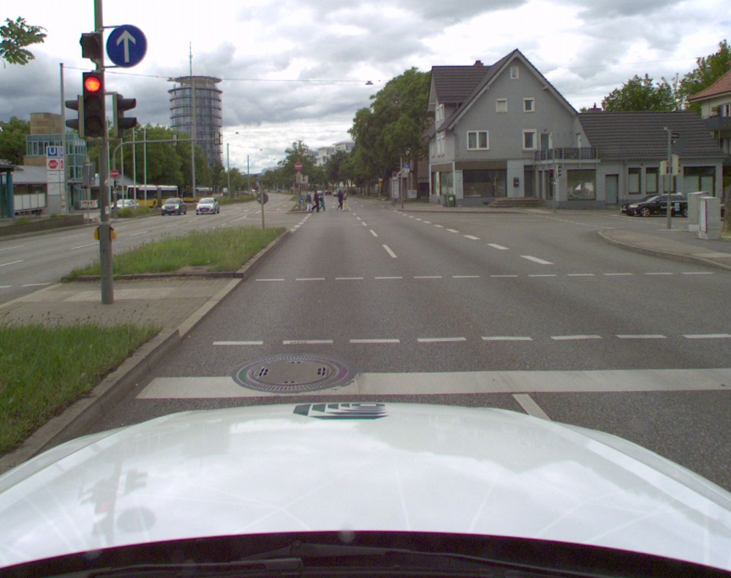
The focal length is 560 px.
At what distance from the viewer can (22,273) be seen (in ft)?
37.8

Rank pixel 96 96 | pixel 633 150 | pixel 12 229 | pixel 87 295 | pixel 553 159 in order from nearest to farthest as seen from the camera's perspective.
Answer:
pixel 96 96
pixel 87 295
pixel 12 229
pixel 553 159
pixel 633 150

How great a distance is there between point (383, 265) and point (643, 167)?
35098mm

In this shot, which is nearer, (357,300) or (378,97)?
(357,300)

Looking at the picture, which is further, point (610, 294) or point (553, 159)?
point (553, 159)

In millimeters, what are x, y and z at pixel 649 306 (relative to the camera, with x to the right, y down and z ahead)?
(3657, 168, 7659)

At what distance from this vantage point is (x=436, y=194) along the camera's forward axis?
51.9 metres

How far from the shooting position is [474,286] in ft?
29.8

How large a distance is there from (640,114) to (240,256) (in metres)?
40.8

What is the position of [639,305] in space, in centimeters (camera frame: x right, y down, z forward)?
(357, 16, 775)

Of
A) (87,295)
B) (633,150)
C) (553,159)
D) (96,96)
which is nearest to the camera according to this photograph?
(96,96)

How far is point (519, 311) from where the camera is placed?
7.25 metres

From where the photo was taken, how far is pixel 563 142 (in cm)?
4336

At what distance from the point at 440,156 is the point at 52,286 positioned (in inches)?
1686

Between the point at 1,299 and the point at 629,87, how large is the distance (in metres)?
54.0

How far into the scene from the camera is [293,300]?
26.9 feet

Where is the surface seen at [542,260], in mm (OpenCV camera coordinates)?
(3780, -673, 12460)

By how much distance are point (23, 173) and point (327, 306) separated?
57.4m

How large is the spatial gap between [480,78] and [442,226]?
2806 centimetres

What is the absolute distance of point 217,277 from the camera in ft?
32.2

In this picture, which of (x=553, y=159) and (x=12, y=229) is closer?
(x=12, y=229)

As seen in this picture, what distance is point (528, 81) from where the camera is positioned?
42275mm

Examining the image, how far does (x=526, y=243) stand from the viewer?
16.6m
